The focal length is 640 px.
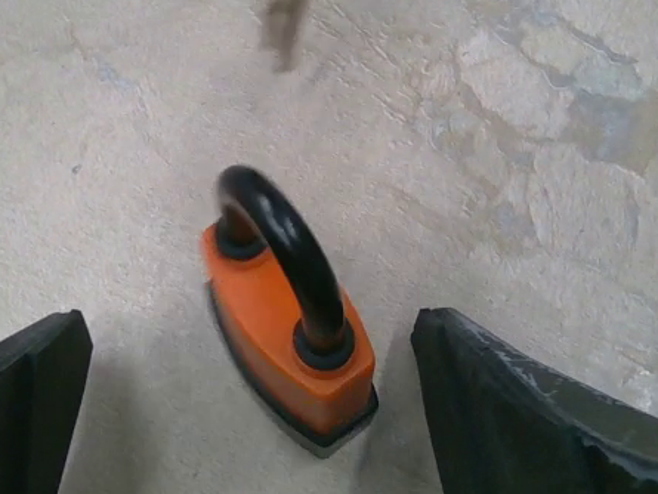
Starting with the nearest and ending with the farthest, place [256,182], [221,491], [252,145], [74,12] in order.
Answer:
[256,182] → [221,491] → [252,145] → [74,12]

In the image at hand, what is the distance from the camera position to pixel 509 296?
0.528 feet

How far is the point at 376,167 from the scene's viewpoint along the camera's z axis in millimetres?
179

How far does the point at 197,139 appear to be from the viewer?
184 mm

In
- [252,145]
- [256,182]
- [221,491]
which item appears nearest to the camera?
[256,182]

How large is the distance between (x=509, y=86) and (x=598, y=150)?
32 millimetres

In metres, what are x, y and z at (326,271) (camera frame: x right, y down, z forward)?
(-0.001, 0.004, 0.095)

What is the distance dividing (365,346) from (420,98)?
0.099 metres

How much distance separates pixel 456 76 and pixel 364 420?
109 mm

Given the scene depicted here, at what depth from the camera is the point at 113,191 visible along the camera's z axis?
0.579ft

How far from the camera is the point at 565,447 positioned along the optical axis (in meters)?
0.078

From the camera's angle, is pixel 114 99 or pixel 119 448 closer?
pixel 119 448

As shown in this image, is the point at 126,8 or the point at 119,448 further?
the point at 126,8

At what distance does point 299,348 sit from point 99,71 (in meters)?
0.132

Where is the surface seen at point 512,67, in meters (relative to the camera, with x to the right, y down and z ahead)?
(0.055, -0.055, 0.194)

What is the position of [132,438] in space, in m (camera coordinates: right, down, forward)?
(-0.046, 0.044, 0.146)

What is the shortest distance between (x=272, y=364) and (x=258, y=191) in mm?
37

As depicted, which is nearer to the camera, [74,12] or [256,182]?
[256,182]

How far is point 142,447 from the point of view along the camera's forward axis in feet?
0.476

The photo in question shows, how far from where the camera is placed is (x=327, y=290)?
0.096 m

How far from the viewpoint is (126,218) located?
0.172m

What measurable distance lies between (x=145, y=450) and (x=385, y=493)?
0.179ft

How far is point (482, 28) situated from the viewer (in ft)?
0.663
